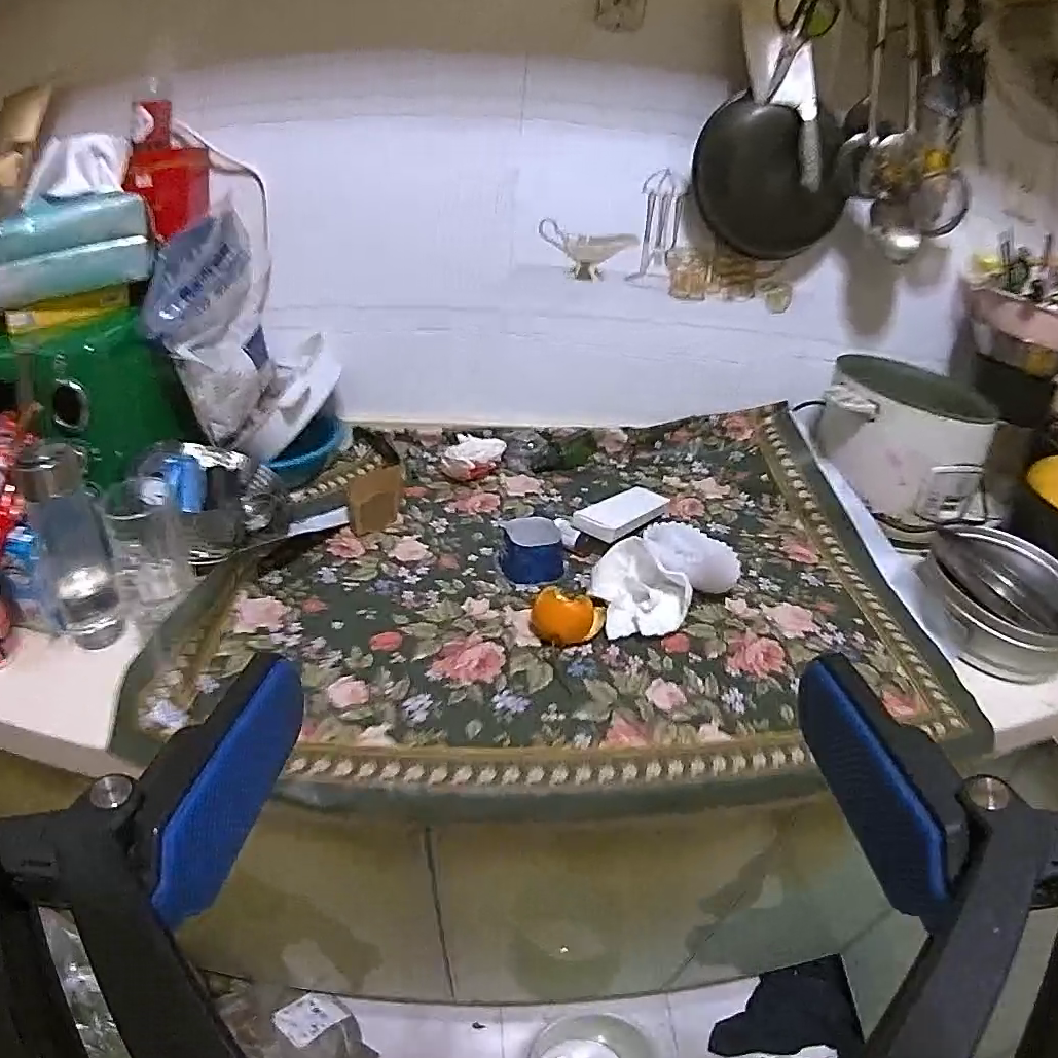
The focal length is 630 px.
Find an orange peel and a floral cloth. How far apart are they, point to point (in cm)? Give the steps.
Orange peel: at (566, 614), depth ≈ 52.9 cm
Floral cloth: at (445, 656), depth ≈ 51.3 cm
Offset across the image ≈ 10.7 cm
Depth offset = 52.9 − 51.3 = 1.6 cm
Total distance = √(offset across the image² + depth offset²) = √(10.7² + 1.6²) = 10.8 cm
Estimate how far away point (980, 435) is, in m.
0.644
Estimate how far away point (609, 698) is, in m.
0.486
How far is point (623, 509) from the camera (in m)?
0.698
